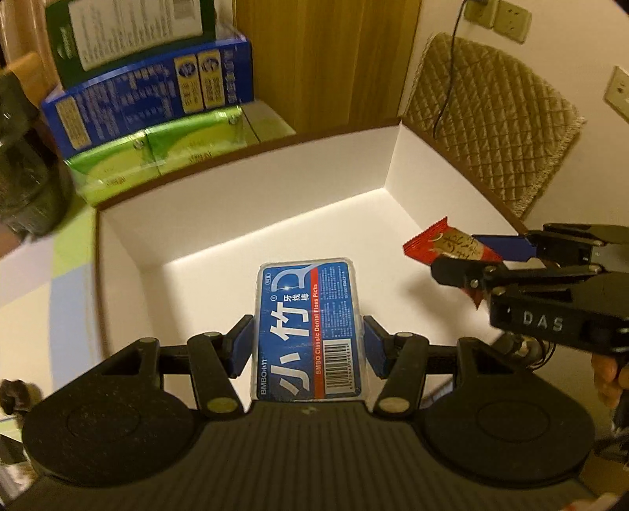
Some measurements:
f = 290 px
> How far off is point (x=342, y=377) from whoever took this picture?
(1) 0.073 m
(2) 0.182 m
(3) 0.116 m
3
> How far off is point (x=171, y=302) from whoever took this picture?
(1) 0.601 m
(2) 0.283 m
2
> How far off is point (x=89, y=72) from whoever took this picture?
(1) 0.366 m
(2) 0.222 m
2
